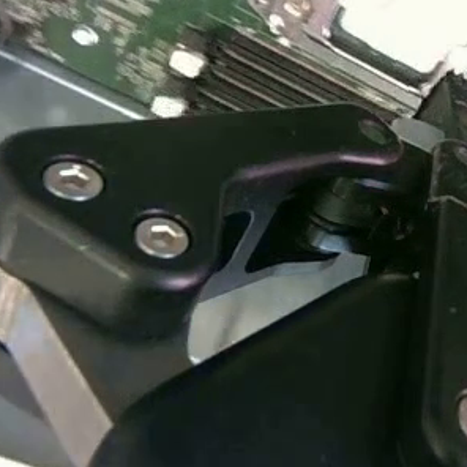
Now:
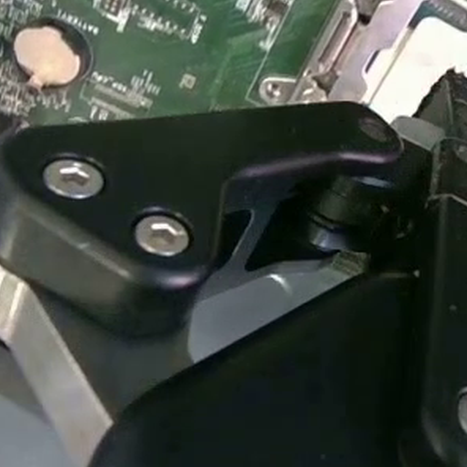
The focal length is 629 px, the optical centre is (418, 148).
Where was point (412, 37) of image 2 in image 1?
out of view
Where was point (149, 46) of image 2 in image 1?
out of view
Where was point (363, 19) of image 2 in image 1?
out of view
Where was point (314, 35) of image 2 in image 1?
out of view
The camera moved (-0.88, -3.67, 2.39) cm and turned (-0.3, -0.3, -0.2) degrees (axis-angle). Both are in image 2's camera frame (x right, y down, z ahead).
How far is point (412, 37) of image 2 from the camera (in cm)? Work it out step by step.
Match in image 1: out of view, so can't triangulate
Depth: about 18.5 cm
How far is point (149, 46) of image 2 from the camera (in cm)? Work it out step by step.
Match in image 1: out of view, so can't triangulate
Depth: about 19.5 cm
